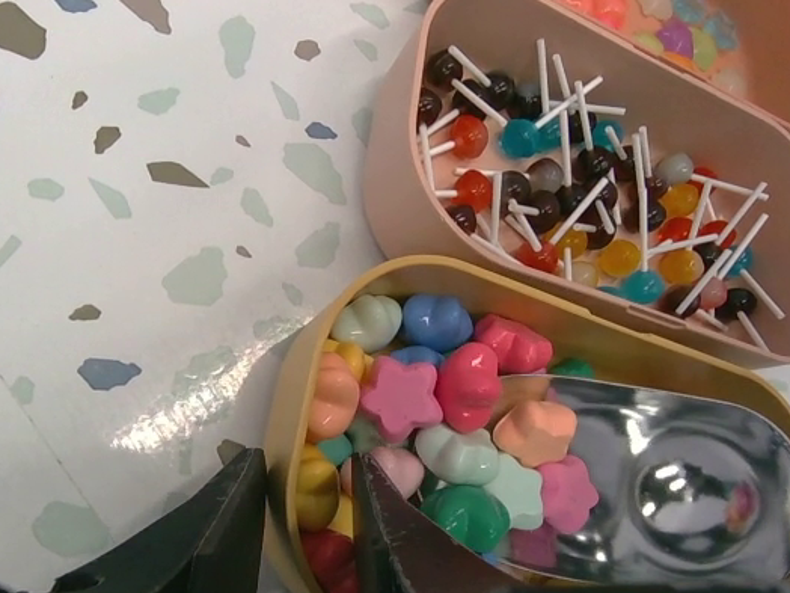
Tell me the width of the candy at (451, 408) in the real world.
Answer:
It's about 0.7 inches across.
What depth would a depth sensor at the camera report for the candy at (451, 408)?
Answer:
Somewhere near 6.4 inches.
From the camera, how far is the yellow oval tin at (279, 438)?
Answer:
That's 5.7 inches.
